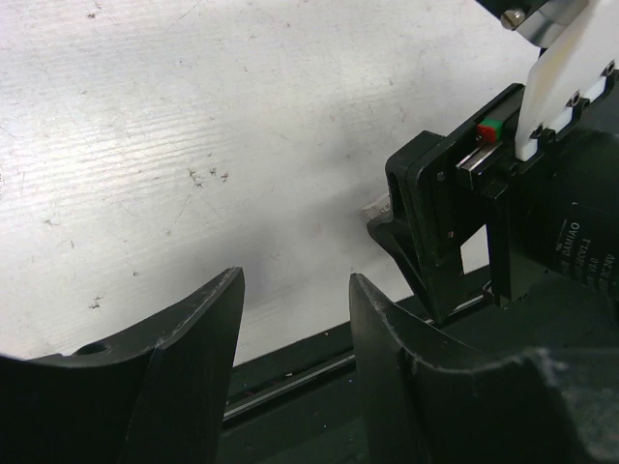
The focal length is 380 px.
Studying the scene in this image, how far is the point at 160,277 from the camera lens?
0.719 ft

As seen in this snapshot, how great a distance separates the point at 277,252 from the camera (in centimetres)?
24.0

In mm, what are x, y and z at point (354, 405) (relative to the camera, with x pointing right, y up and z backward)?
(33, -119, -265)

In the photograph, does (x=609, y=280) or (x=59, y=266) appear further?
(x=59, y=266)

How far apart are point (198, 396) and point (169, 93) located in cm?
17.9

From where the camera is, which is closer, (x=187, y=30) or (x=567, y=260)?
(x=567, y=260)

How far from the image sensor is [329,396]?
0.259 m

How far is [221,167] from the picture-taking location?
0.226m

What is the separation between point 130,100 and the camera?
0.208 m

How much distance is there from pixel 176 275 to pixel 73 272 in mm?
53

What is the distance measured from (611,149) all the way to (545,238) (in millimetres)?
36

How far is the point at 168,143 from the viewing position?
216 mm

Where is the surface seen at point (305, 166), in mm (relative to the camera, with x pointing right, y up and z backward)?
(-1, 44, -242)

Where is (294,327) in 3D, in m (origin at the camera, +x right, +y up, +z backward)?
(-0.008, -0.059, -0.247)

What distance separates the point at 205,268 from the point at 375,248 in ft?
0.374

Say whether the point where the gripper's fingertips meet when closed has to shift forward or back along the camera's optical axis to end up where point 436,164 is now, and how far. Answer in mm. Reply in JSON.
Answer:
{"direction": "back", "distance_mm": 19}

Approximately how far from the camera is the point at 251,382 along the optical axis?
243mm

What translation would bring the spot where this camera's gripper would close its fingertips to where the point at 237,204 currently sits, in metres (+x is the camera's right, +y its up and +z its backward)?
(-0.037, 0.036, -0.081)

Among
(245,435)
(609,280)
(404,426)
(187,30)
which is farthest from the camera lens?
(245,435)

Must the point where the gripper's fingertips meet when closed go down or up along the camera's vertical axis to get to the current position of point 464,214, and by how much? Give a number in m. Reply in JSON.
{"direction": "up", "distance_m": 0.026}

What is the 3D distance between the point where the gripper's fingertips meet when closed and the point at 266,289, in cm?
9.4

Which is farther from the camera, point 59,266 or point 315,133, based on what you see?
point 315,133

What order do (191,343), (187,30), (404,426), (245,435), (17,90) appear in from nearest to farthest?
(404,426) → (191,343) → (17,90) → (187,30) → (245,435)

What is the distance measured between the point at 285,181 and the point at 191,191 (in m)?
0.058

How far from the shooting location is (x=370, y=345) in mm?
92

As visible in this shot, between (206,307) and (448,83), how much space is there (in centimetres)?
24.9

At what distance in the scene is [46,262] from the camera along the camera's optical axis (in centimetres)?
20.1
